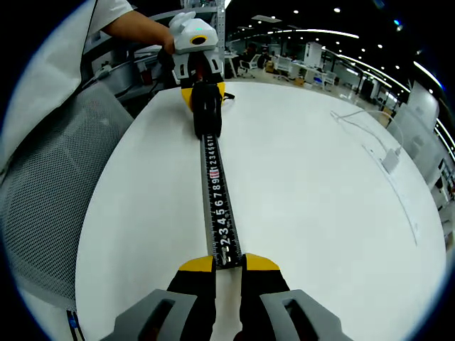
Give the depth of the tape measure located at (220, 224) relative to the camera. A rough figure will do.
The camera is 14 centimeters from the tape measure located at (220, 224).
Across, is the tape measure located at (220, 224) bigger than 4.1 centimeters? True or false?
false
